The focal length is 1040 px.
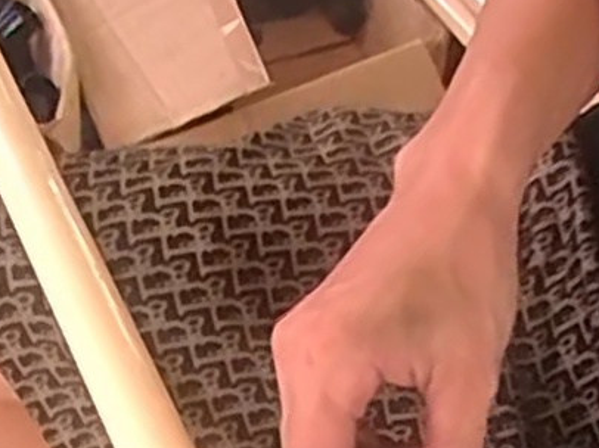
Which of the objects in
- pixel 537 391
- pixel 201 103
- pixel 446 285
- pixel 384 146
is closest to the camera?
pixel 446 285

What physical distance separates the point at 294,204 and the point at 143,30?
46.5 cm

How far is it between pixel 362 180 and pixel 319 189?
2.1 cm

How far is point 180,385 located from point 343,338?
13.5 centimetres

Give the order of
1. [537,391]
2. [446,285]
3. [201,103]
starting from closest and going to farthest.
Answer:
[446,285] < [537,391] < [201,103]

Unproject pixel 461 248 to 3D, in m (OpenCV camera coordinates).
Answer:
(0.054, 0.008, 0.351)

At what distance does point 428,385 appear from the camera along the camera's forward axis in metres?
0.349

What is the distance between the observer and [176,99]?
0.838 m

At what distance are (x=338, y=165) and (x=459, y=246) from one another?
0.139m

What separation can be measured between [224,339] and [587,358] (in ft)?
0.503

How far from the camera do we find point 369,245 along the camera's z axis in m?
0.366

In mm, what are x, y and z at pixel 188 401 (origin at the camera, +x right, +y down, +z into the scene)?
(-49, 78, 451)

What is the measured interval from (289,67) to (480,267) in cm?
72.5

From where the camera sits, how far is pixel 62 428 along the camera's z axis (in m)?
0.469

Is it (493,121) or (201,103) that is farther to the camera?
(201,103)

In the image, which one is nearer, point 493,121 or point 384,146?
point 493,121

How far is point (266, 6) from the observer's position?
3.494 feet

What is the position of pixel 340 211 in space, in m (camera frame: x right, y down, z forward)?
(0.018, -0.005, 0.464)

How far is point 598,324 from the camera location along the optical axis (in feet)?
1.375

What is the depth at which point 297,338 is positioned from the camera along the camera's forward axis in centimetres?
34.5

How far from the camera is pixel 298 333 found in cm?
34.6

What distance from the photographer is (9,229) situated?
44.5cm

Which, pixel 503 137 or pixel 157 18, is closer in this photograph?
pixel 503 137
